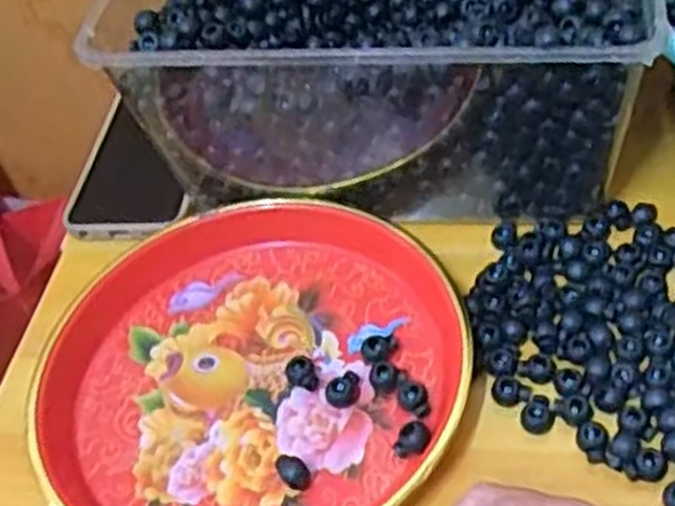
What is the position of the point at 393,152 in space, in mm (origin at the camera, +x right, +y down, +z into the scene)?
(31, -55, 495)

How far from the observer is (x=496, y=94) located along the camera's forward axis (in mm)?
449

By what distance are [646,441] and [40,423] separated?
0.971 ft

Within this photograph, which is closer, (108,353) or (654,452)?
(654,452)

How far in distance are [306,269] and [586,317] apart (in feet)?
0.530

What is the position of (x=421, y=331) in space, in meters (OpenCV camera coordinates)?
(0.046, 0.042, 0.494)

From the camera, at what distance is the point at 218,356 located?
505mm

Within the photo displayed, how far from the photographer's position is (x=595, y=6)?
452 mm

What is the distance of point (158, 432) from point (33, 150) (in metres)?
0.481

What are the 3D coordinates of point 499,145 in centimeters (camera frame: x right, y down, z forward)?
(8.6, -5.7, 48.1)

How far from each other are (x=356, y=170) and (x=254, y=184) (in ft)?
0.218

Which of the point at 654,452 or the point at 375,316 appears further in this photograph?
the point at 375,316

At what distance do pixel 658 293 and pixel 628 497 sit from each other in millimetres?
114

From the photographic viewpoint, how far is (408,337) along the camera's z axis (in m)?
0.495

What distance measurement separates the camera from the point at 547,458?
1.451ft

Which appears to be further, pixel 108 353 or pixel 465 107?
pixel 108 353

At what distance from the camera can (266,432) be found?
1.547 ft

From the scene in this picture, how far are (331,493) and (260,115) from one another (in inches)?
7.77

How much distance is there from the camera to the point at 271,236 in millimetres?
549

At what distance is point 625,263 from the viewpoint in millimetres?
495

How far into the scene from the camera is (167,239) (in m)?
0.538
